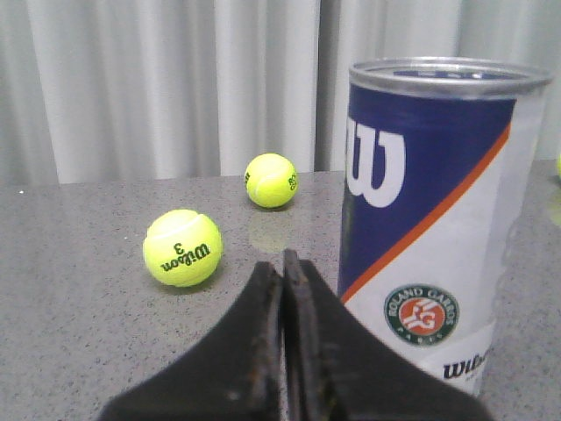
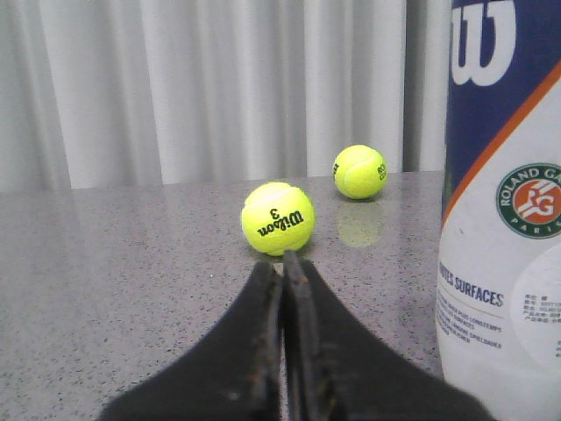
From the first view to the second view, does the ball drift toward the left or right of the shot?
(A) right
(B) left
A
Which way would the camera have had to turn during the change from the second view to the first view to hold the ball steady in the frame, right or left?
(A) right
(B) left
B
